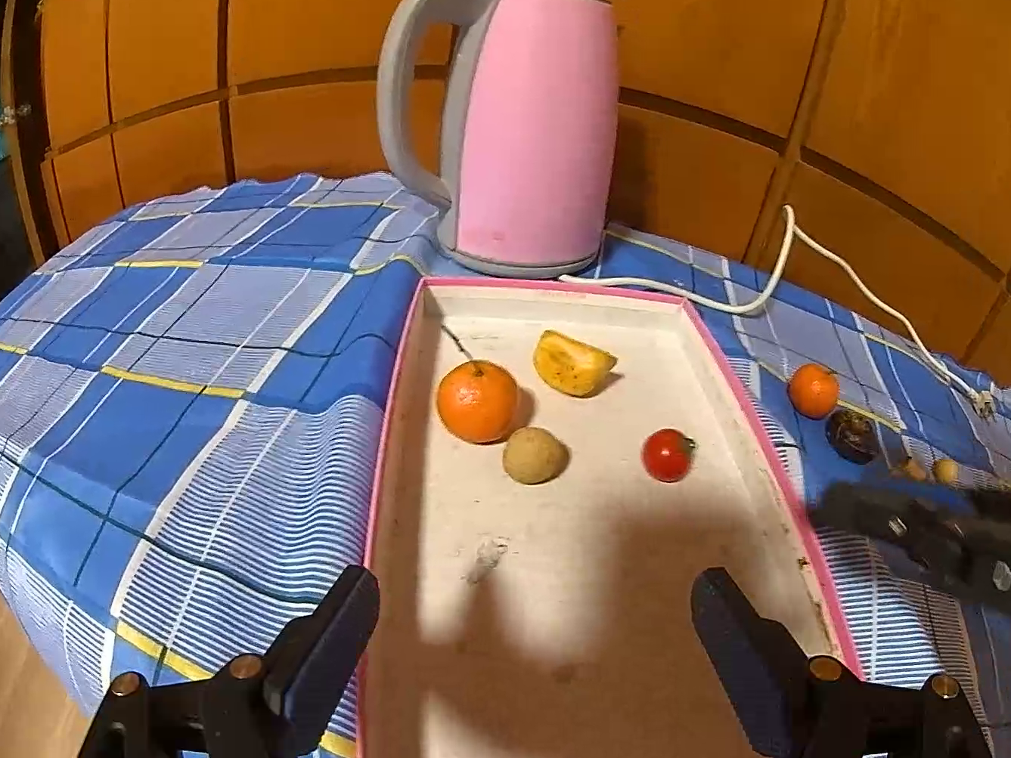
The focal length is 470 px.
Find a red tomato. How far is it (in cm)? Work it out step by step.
Position in the image: (667, 455)
Edge pixels: (655, 479), (679, 430)
Size in pixels = √((679 − 655)² + (479 − 430)²) = 55 px
True size ≈ 2.6 cm
Distance = focal length × true size ÷ size in pixels = 470 × 2.6 ÷ 55 = 22.2 cm
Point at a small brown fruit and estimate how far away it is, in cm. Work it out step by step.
Position in the image: (532, 455)
Edge pixels: (511, 435), (554, 478)
Size in pixels = √((554 − 511)² + (478 − 435)²) = 61 px
True size ≈ 2.8 cm
Distance = focal length × true size ÷ size in pixels = 470 × 2.8 ÷ 61 = 21.6 cm
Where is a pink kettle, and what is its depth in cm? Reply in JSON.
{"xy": [531, 121], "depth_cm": 26.4}
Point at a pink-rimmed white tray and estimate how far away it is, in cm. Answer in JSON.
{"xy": [607, 496], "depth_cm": 22.0}
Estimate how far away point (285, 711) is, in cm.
6.1
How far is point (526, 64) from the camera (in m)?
0.235
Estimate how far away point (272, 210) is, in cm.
43.9
